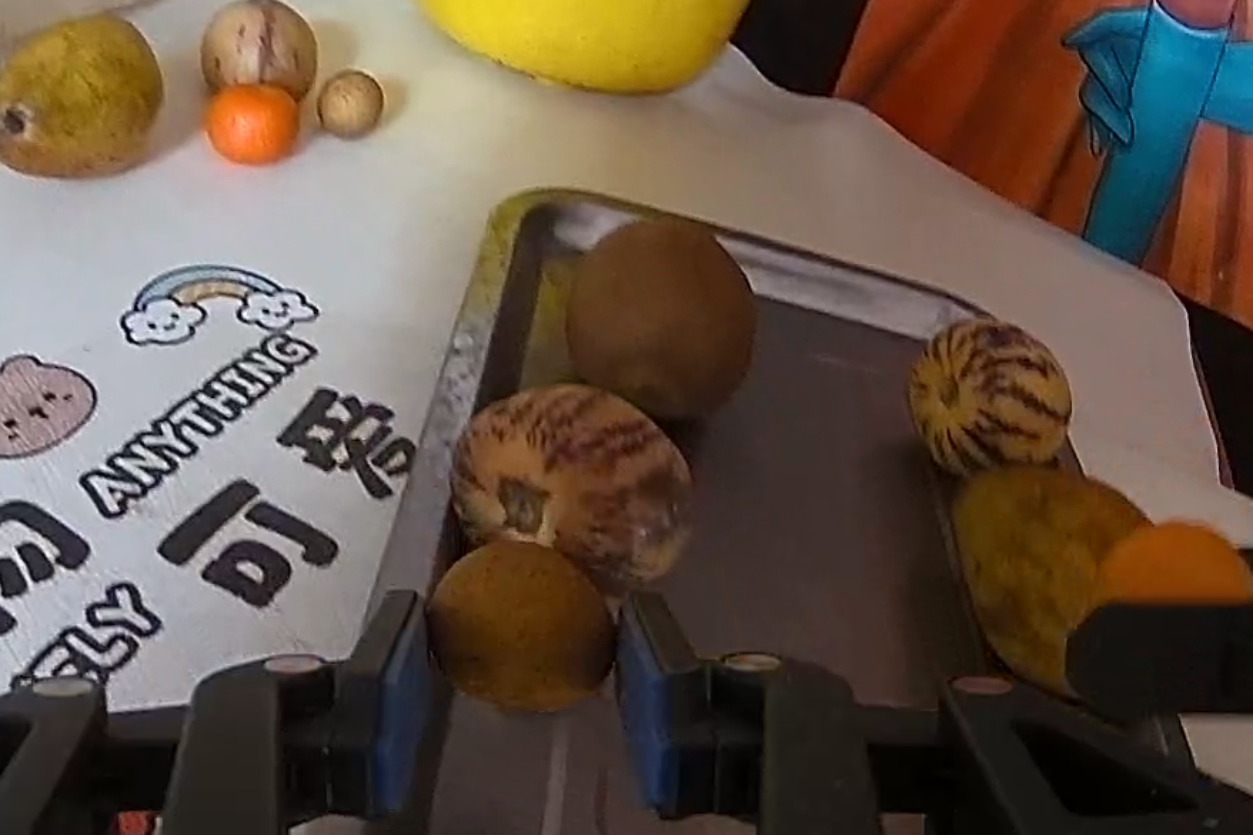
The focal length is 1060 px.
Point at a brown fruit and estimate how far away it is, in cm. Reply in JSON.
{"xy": [562, 466], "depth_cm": 21.9}
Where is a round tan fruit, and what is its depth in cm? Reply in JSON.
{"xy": [523, 633], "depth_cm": 14.9}
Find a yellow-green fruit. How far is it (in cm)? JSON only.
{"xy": [991, 394], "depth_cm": 29.1}
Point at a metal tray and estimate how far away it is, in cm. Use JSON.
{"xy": [824, 548], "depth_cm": 28.0}
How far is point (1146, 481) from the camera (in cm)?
35.1
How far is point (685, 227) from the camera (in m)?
0.309
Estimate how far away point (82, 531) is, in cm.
22.1
